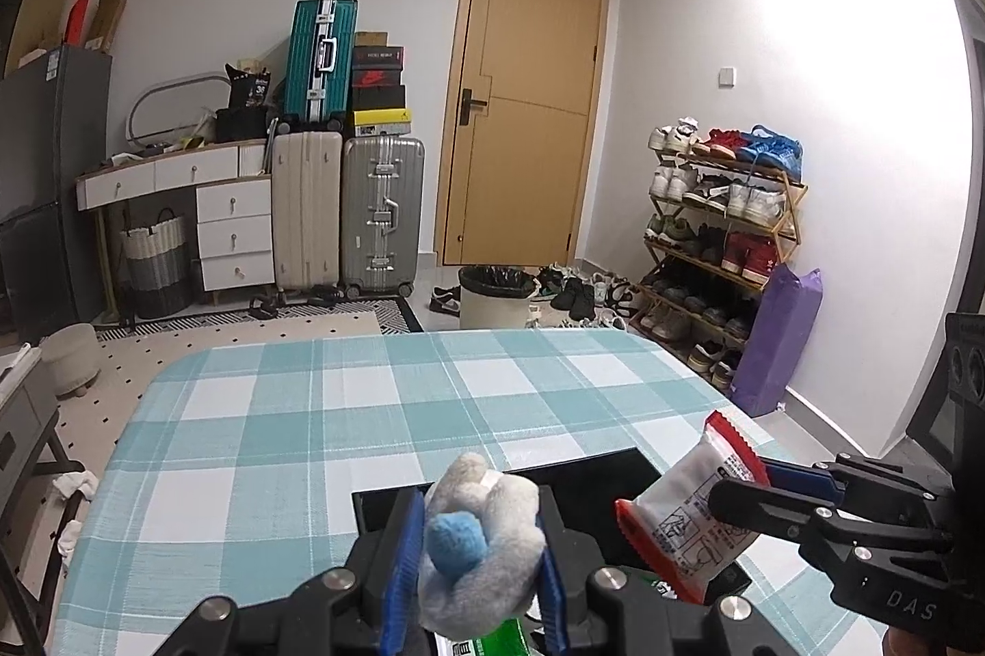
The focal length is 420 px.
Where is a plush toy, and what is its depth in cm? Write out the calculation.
Pixel: (479, 544)
Endpoints: (423, 542), (541, 554)
Apparent size = √((541 - 423)² + (554 - 542)²) = 119 px
Physical size ≈ 2.6 cm
Depth = focal length · physical size / apparent size = 420 · 2.6 / 119 = 9.2 cm
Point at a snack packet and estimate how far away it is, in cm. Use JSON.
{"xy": [691, 518], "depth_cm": 15.3}
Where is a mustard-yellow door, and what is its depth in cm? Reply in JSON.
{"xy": [527, 107], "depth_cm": 198.7}
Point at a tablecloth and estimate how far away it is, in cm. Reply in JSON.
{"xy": [315, 415], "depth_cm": 36.7}
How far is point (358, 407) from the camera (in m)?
0.386
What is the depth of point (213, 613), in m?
0.060
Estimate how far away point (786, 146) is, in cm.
99.4
